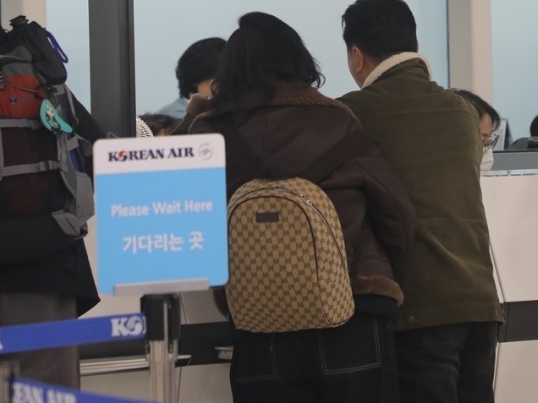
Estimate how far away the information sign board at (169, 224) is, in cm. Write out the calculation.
Opposite edges: (159, 137), (159, 293)
Physical span ≈ 28.5 cm
Span in the image = 293 - 137 = 156 px
Focal length ≈ 2730 px
Depth = focal length × physical span / span in the image = 2730 × 28.5 / 156 = 498.8 cm
